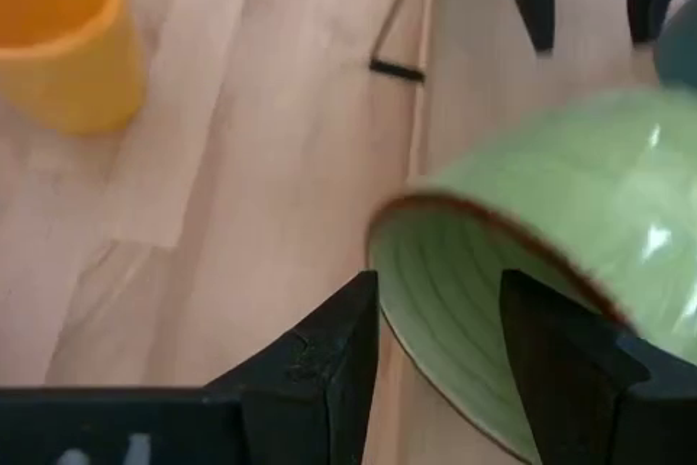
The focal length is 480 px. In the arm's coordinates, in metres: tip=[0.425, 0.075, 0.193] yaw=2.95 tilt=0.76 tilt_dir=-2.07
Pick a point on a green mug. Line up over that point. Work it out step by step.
Green mug: pixel (604, 202)
Going straight down, the gripper lands at: (407, 308)
Offset right in the image ≈ 0.027 m
Offset up in the image ≈ 0.017 m
Image right, in the arm's axes = (cos(yaw), sin(yaw)) = (cos(2.95), sin(2.95)) = (-0.982, 0.190)
Image up, in the arm's axes = (-sin(yaw), cos(yaw)) = (-0.190, -0.982)
Move = offset right × image right + offset up × image up = 0.027 × (-0.982, 0.190) + 0.017 × (-0.190, -0.982) = (-0.030, -0.012) m
Goal = tip + move = (0.425, 0.075) + (-0.030, -0.012) = (0.395, 0.063) m
Length of the move = √((-0.030)² + (-0.012)²) = 0.032 m
Already lined up (within 0.02 m)? 0.032 ≥ 0.02, so no
